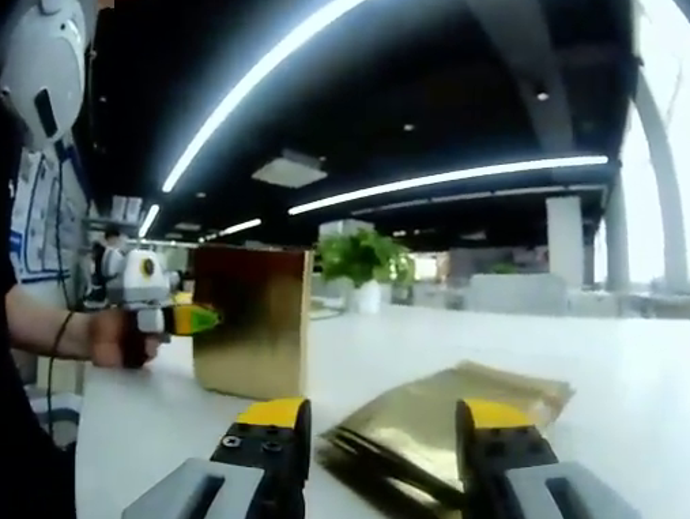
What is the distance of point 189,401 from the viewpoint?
23.2 cm

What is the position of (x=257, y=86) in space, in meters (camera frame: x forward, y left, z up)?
(2.636, 0.996, 1.871)

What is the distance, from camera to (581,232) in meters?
4.351

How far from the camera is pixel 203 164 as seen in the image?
421.8cm

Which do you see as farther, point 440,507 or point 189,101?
point 189,101

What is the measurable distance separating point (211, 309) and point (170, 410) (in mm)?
110

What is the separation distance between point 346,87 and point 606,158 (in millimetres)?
4064

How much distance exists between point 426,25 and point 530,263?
4.881 metres

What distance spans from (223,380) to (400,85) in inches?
121.86

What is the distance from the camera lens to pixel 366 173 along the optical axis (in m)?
4.668

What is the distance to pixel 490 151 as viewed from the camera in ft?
11.715

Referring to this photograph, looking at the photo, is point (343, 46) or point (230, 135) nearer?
point (343, 46)

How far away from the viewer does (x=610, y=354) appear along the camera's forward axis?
0.323 m

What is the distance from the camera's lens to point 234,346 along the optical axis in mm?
262

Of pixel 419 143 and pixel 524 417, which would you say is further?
pixel 419 143

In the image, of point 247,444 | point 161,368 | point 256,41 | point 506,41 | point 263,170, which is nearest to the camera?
point 247,444

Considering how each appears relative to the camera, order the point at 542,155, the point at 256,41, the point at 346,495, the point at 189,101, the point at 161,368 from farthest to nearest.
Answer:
the point at 542,155
the point at 189,101
the point at 256,41
the point at 161,368
the point at 346,495

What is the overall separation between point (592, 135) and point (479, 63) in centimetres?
224.0

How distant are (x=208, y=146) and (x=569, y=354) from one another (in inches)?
179.69

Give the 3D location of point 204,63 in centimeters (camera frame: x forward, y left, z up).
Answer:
(215.4, 147.4, 196.1)

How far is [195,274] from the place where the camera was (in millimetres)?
269

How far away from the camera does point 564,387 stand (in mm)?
170

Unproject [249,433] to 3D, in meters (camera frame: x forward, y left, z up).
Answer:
(0.072, 0.030, -0.051)
